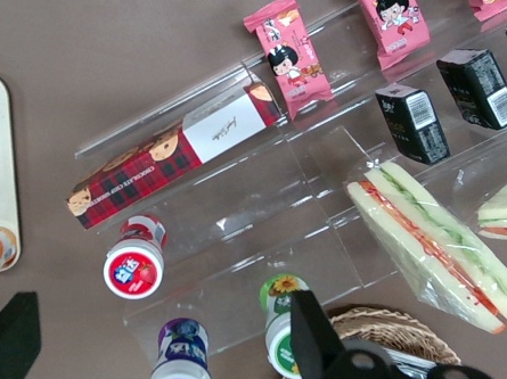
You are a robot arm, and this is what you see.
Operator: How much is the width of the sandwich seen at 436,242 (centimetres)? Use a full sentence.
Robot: Side to side, the width of the sandwich seen at 436,242 is about 6.7 centimetres.
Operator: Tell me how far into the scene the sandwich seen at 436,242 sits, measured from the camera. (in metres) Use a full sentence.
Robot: The sandwich seen at 436,242 lies at roughly 0.351 metres from the camera.
